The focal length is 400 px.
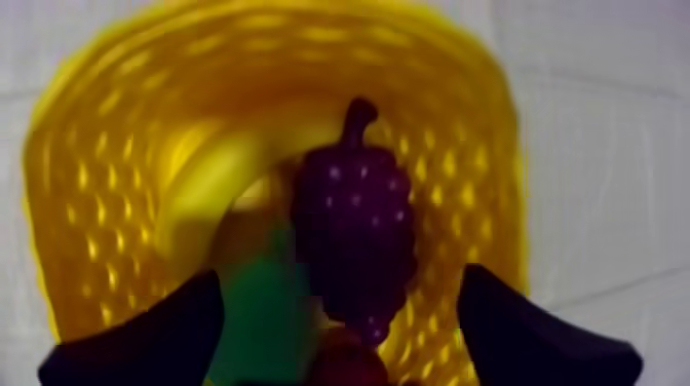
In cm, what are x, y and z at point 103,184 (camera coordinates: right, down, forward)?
(-10.1, -0.4, 13.6)

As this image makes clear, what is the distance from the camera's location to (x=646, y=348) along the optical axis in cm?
29.6

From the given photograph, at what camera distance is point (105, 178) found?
0.14m

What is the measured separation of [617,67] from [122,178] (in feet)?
1.18

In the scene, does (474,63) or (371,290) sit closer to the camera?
(474,63)

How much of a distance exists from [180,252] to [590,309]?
11.82 inches

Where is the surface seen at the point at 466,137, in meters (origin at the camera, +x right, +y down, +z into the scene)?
(0.050, -0.026, 0.177)

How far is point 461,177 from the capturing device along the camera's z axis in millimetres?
184

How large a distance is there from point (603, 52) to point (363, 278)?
269 mm

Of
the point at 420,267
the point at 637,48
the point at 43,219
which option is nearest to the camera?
the point at 43,219

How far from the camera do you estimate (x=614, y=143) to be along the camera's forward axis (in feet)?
0.90

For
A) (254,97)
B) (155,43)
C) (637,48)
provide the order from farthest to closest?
(637,48) > (254,97) > (155,43)

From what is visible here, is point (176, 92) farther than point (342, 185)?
No

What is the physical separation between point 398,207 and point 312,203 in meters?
0.04

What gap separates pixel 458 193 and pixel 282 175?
0.295 ft

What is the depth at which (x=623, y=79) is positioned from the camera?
277mm

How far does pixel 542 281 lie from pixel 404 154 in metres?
0.15

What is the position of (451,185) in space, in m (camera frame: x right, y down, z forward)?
(0.046, -0.005, 0.190)

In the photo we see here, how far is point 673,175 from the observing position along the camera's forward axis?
29.5 centimetres

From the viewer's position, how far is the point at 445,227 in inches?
7.73

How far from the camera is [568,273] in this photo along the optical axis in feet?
0.88

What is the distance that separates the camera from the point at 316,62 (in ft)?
0.56
